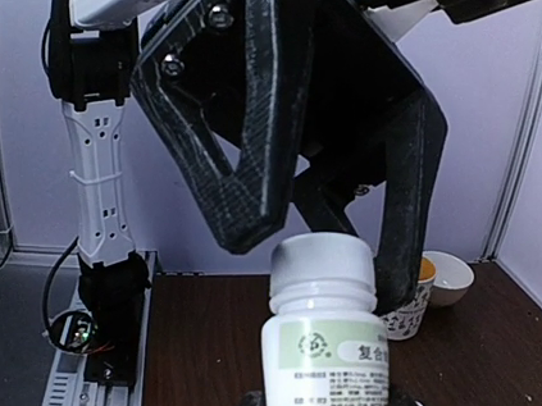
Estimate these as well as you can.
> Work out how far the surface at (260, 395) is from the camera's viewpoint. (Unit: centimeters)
about 9.2 cm
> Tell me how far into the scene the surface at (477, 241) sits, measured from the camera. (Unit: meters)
about 0.908 m
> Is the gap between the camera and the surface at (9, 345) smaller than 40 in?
yes
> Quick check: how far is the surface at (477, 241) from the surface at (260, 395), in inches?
about 37.1 in
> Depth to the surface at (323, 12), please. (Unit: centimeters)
about 12.5 cm
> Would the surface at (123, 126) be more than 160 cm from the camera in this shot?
no
